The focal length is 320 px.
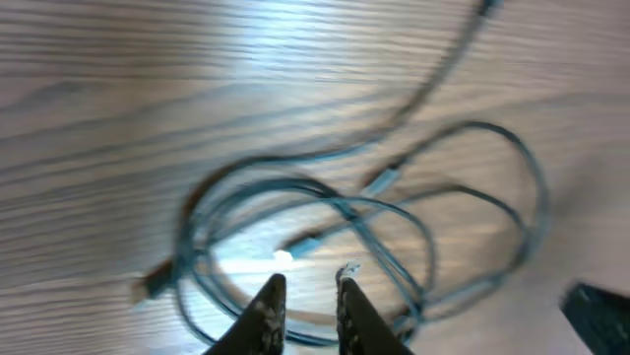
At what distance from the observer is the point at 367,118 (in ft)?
0.690

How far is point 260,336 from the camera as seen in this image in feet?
0.227

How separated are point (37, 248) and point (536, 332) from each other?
0.497m

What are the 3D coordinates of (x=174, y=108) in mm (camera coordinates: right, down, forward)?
(-78, -38, 176)

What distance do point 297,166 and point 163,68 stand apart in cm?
9.4

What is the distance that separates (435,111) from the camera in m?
0.222

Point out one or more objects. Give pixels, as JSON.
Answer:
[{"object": "cables", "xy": [345, 211]}]

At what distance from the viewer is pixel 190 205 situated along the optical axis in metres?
0.200

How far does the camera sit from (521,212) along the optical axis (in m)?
0.289

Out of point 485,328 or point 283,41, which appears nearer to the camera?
point 283,41

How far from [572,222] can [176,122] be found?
36.9cm

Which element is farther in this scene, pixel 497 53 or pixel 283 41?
pixel 497 53

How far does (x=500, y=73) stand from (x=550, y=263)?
0.754 feet

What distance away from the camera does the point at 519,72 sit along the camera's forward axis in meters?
0.229

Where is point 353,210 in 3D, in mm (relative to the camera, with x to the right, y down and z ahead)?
(28, 24, 236)

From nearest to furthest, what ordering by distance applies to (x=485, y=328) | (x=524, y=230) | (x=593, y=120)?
(x=593, y=120), (x=524, y=230), (x=485, y=328)

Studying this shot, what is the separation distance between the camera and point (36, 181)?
6.72 inches

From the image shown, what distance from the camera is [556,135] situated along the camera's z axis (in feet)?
0.866
